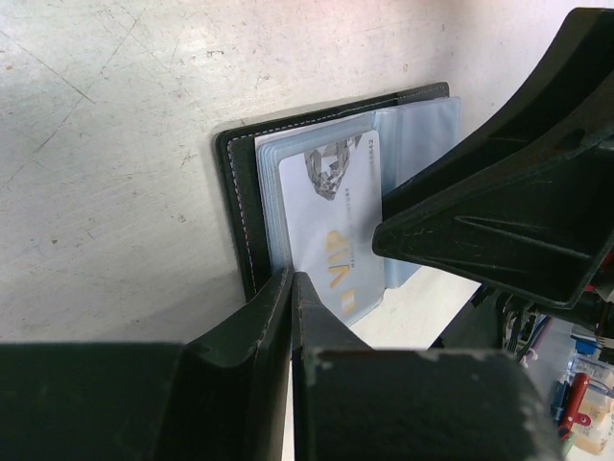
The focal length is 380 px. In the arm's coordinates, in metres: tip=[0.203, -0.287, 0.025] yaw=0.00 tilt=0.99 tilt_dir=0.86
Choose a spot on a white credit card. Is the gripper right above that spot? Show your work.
White credit card: pixel (331, 182)
Where the gripper would land: (273, 271)
Error right in the image ≈ 0.018 m
Error up in the image ≈ 0.037 m
Image right, in the arm's axes = (cos(yaw), sin(yaw)) = (cos(0.00), sin(0.00)) = (1.000, 0.000)
Image up, in the arm's axes = (-sin(yaw), cos(yaw)) = (0.000, 1.000)
Move = error right × image right + error up × image up = 0.018 × (1.000, 0.000) + 0.037 × (0.000, 1.000) = (0.018, 0.037) m
New position = tip + move = (0.203, -0.287) + (0.018, 0.037) = (0.221, -0.250) m
Length of the move = √(0.018² + 0.037²) = 0.041 m
Lined up (within 0.02 m)? 0.041 ≥ 0.02, so no
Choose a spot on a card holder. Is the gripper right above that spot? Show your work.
Card holder: pixel (235, 149)
Where the gripper would land: (273, 271)
Error right in the image ≈ -0.021 m
Error up in the image ≈ 0.050 m
Image right, in the arm's axes = (cos(yaw), sin(yaw)) = (cos(0.00), sin(0.00)) = (1.000, 0.000)
Image up, in the arm's axes = (-sin(yaw), cos(yaw)) = (0.000, 1.000)
Move = error right × image right + error up × image up = -0.021 × (1.000, 0.000) + 0.050 × (0.000, 1.000) = (-0.021, 0.050) m
New position = tip + move = (0.203, -0.287) + (-0.021, 0.050) = (0.182, -0.237) m
Length of the move = √((-0.021)² + 0.050²) = 0.054 m
Lined up (within 0.02 m)? 0.054 ≥ 0.02, so no
